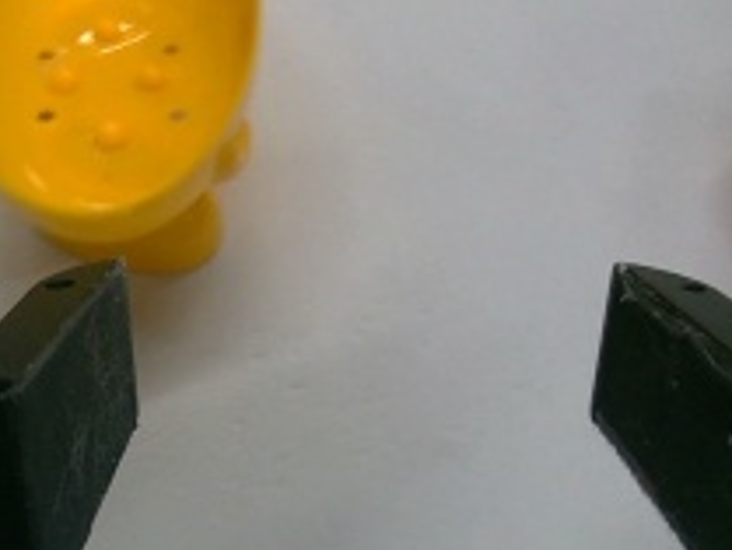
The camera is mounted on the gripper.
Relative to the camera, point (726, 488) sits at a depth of 8.3 cm.
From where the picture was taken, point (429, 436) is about 18.4 cm away.
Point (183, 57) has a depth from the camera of 20.2 cm.
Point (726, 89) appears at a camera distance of 27.9 cm.
